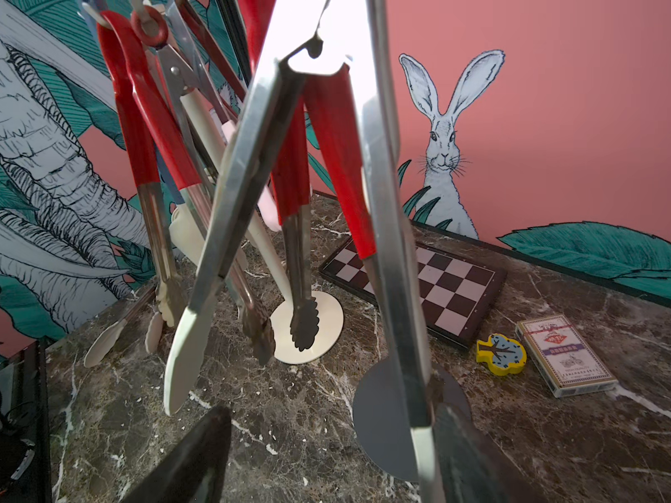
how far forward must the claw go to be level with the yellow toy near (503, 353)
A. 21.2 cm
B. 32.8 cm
A
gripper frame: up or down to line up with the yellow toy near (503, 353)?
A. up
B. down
B
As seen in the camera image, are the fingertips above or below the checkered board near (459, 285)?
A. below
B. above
A
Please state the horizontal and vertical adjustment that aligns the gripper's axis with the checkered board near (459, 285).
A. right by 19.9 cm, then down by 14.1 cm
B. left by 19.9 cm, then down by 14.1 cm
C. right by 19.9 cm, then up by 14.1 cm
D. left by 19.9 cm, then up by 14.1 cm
A
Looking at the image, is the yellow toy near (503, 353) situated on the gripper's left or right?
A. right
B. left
A
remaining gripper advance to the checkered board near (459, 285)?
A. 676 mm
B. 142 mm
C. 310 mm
C
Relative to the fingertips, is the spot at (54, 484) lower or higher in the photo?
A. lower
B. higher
A
